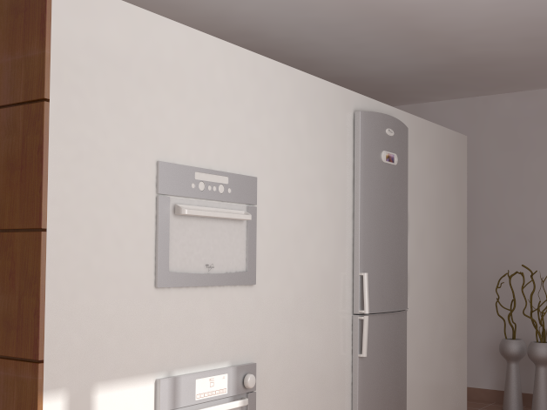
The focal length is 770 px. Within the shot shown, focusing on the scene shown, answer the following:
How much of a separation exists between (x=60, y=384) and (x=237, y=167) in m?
1.20

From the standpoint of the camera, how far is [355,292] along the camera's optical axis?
13.0ft

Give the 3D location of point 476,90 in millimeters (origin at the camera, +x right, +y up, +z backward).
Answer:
(1628, 912, -6284)

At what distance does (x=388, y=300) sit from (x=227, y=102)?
5.27 feet

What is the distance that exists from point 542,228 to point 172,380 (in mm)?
4194

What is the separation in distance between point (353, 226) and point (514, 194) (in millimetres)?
2736

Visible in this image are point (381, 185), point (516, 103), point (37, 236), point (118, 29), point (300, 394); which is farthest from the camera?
point (516, 103)

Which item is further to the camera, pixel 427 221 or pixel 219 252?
pixel 427 221

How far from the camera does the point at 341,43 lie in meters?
4.94

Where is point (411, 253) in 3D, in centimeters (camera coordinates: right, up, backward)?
(82, -29, -460)

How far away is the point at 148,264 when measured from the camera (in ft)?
8.90

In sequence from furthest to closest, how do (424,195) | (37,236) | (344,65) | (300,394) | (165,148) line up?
(344,65), (424,195), (300,394), (165,148), (37,236)

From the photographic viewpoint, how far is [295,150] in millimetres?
3558

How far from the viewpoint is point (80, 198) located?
8.08 ft

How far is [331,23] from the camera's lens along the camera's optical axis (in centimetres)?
453

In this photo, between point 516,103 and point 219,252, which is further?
point 516,103

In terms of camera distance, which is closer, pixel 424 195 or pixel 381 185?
pixel 381 185

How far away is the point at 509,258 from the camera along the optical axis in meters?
6.25

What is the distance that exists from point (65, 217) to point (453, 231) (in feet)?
10.9

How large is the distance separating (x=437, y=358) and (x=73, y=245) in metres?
3.09

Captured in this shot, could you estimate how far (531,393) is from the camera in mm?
6079

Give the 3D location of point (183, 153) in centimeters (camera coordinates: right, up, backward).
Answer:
(-34, 19, -289)

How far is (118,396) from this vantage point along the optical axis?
2.57 metres
